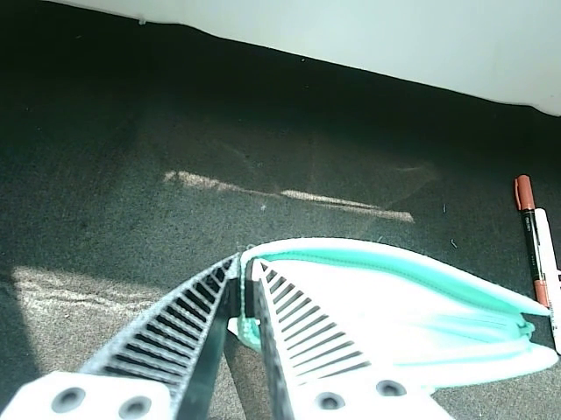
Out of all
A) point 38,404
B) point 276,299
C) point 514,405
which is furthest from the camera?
point 514,405

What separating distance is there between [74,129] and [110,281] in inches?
5.10

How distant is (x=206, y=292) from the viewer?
4.92 inches

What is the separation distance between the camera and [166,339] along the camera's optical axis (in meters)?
0.10

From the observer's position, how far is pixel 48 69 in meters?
0.34

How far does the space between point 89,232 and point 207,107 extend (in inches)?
5.45

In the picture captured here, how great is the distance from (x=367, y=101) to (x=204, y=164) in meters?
0.15

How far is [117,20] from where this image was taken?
35.9 centimetres

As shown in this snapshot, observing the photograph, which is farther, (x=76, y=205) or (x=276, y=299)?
(x=76, y=205)

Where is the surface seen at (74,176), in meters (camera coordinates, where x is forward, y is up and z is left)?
(0.310, 0.028, 0.162)

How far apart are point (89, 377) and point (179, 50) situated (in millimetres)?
335

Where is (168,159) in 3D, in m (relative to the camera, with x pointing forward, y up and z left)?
(0.321, 0.042, 0.091)

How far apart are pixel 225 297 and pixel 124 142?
0.778ft

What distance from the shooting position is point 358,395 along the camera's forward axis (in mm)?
75

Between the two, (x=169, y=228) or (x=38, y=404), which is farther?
(x=169, y=228)

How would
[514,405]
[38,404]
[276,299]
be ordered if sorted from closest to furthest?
[38,404], [276,299], [514,405]

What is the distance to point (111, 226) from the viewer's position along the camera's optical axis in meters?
0.30

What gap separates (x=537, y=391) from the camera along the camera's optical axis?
0.29 meters

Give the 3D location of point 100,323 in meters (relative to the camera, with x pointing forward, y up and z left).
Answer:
(0.278, -0.078, 0.127)

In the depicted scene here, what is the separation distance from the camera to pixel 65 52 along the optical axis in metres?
0.34

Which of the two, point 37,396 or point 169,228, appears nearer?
point 37,396

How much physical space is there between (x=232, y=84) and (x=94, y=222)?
0.534 feet

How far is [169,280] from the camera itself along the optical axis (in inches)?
11.46
